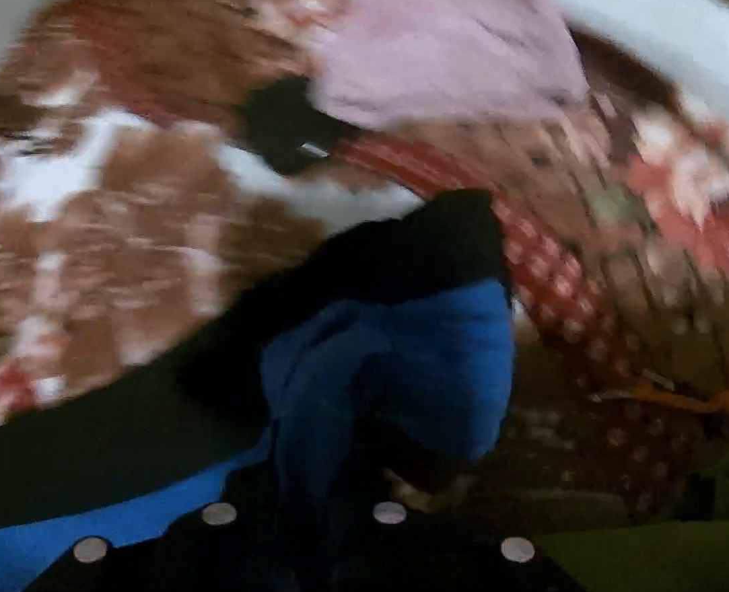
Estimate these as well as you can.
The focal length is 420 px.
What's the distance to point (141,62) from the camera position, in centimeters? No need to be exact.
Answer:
Its depth is about 28 cm.
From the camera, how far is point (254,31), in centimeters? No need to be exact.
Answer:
The camera is 28 cm from point (254,31).
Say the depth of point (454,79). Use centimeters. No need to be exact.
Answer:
Around 22 cm.
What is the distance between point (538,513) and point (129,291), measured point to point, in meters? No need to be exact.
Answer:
~0.25 m
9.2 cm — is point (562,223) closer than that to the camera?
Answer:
no
